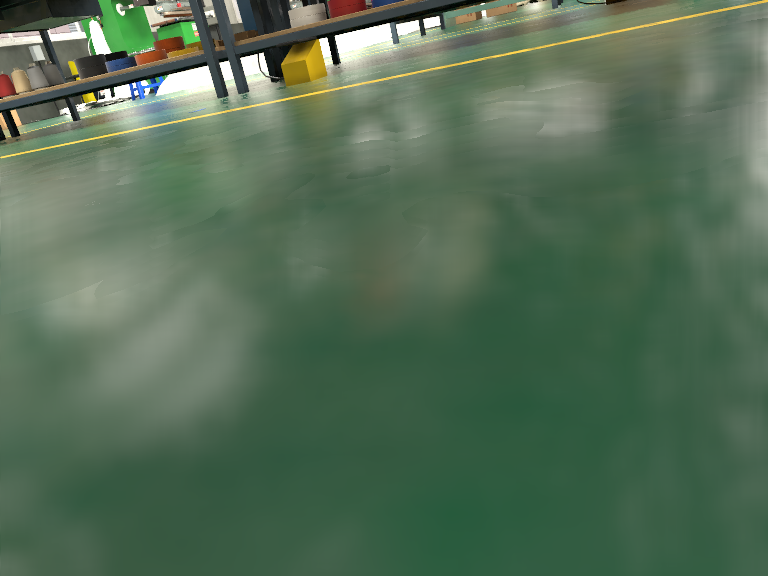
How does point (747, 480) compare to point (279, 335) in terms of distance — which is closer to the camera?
point (747, 480)

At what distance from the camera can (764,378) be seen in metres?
0.185

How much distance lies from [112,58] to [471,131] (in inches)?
126.39

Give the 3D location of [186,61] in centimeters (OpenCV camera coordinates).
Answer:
(-90.4, -103.7, 291.1)

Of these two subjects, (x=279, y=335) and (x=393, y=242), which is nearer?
(x=279, y=335)

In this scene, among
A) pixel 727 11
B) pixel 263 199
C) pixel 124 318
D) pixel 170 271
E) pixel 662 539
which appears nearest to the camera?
pixel 662 539

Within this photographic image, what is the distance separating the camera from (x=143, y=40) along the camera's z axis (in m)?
9.329

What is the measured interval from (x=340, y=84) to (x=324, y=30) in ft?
2.884

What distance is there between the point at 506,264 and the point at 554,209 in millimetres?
82

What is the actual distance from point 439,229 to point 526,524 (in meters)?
0.248

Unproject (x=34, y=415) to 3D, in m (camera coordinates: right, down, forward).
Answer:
(-0.145, 0.053, 0.265)

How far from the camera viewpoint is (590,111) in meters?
0.638

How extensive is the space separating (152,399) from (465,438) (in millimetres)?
135

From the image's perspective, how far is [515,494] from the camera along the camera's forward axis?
16.3cm

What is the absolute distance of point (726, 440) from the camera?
16.4 centimetres

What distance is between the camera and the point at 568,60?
1155mm

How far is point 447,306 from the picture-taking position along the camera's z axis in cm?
27.8

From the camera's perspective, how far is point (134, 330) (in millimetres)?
333

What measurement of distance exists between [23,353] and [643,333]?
30.4 cm

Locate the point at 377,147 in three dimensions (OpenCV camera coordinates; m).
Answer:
(-0.007, -0.157, 0.710)

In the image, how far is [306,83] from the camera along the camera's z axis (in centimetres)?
248.6

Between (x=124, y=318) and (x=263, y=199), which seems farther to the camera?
(x=263, y=199)

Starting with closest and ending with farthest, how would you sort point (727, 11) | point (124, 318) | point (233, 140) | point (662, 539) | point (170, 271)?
point (662, 539)
point (124, 318)
point (170, 271)
point (233, 140)
point (727, 11)
